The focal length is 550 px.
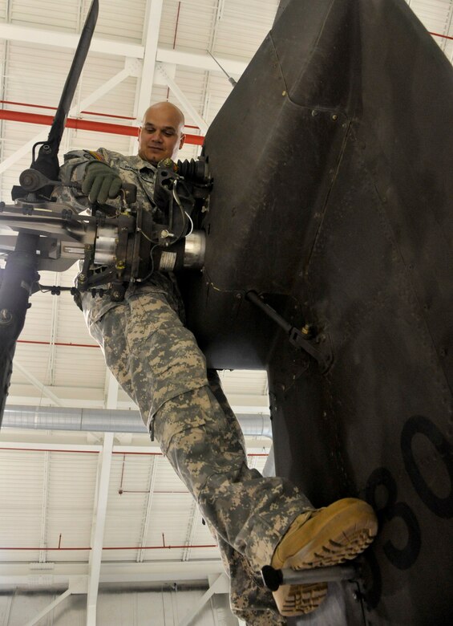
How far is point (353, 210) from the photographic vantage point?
1.79 meters

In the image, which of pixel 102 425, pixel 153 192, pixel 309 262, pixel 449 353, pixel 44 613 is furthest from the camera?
pixel 44 613

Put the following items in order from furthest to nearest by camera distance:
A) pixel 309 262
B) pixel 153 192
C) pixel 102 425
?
pixel 102 425 > pixel 153 192 > pixel 309 262

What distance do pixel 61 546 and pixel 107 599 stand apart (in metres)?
1.37

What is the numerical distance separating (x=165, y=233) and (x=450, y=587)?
5.08ft

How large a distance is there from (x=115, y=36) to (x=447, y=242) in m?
6.93

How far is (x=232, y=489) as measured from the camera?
1613mm

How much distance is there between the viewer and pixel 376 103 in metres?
1.73

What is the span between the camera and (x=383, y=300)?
159 centimetres

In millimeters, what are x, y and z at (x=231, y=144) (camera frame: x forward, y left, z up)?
(2189, -19, 675)

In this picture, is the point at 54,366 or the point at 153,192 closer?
the point at 153,192

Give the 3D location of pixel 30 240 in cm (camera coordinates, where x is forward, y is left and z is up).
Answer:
(220, 79, 29)

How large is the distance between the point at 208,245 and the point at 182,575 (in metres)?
9.68

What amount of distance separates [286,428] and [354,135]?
1.12 metres

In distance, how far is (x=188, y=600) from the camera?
10375mm

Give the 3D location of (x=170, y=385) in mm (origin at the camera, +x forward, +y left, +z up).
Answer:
(1883, 194, -251)

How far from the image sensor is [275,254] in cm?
208

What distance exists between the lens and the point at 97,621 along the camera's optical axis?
9.83 m

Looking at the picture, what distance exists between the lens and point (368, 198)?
172 centimetres

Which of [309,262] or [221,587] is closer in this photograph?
[309,262]

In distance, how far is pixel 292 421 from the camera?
210 centimetres

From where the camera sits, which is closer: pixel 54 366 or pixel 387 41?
pixel 387 41

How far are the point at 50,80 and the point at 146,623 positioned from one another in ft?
30.3
